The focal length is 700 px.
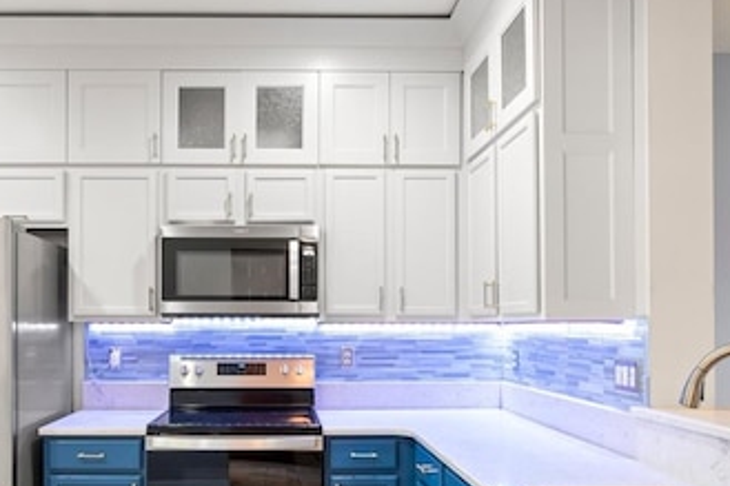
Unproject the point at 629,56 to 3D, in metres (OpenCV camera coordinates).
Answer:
(0.91, -0.64, 2.66)

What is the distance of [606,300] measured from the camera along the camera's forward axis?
2553mm

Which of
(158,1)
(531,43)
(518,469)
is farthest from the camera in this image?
(158,1)

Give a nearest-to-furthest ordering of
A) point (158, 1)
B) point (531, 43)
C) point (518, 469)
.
point (518, 469)
point (531, 43)
point (158, 1)

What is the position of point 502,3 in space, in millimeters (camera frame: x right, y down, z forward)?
(539, -958, 3055)

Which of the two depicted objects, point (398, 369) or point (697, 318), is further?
point (398, 369)

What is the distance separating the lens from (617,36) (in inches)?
105

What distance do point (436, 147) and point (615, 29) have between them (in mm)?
1134

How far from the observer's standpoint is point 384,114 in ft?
11.9

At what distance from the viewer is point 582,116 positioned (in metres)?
2.62

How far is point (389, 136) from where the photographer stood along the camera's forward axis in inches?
142

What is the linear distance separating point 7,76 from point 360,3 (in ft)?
5.74

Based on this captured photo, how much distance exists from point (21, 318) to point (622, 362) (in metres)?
2.40

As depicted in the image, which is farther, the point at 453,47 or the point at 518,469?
the point at 453,47

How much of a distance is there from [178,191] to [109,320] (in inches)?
28.6

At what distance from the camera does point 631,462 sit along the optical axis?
2430 mm

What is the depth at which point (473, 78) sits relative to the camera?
351 cm

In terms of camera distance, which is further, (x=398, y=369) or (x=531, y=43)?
(x=398, y=369)

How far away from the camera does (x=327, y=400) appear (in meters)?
3.66

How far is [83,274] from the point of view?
131 inches

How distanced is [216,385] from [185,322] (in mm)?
378

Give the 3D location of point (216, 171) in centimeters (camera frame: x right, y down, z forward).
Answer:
(-75, -35, 349)

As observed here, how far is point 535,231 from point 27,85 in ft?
8.21
